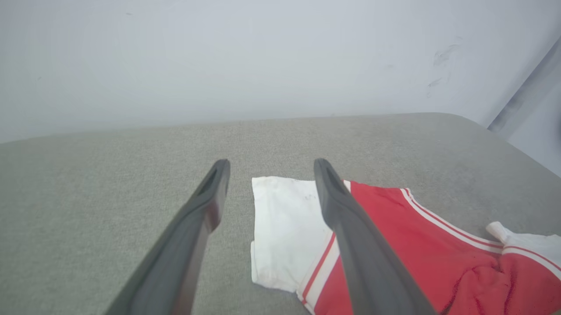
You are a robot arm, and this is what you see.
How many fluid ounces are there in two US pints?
Two US pints equal 32 US fluid ounces.
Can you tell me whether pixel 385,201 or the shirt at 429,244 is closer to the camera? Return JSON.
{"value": "shirt at 429,244"}
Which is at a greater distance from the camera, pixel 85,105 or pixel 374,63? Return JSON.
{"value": "pixel 374,63"}
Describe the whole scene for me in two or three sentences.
A red and white piece of clothing lies spread out on a grey, speckled surface, towards the right side of the view. Two dark gripper fingers reach in from the bottom of the picture. A plain pale wall fills the background.
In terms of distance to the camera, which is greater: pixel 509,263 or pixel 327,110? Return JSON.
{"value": "pixel 327,110"}
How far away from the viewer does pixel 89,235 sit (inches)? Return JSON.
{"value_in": 8.5}
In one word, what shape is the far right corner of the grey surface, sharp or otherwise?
Rounded
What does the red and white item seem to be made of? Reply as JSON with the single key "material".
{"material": "fabric"}
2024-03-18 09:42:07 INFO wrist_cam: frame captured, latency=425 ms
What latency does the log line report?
425 ms
